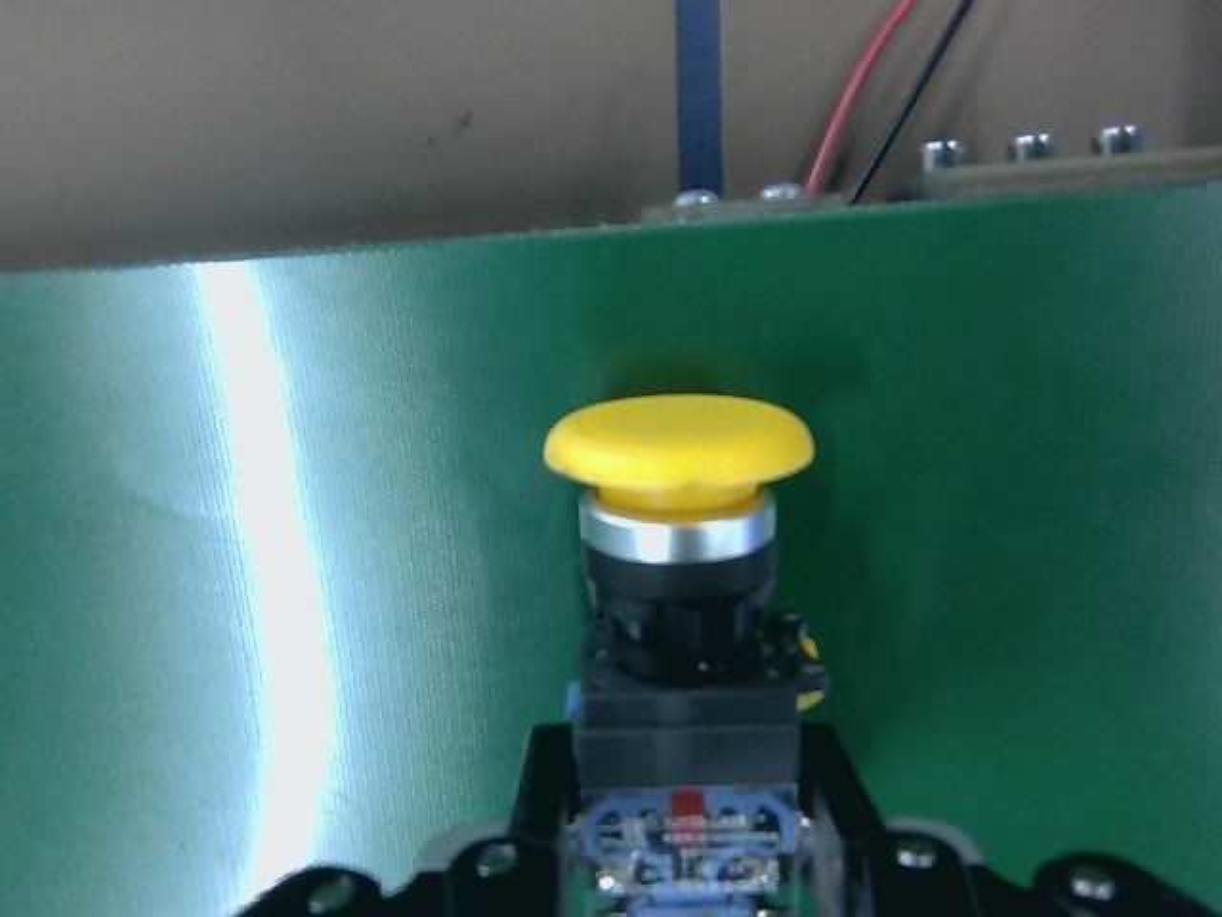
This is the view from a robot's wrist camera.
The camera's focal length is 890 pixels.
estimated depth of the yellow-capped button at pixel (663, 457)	5.0 inches
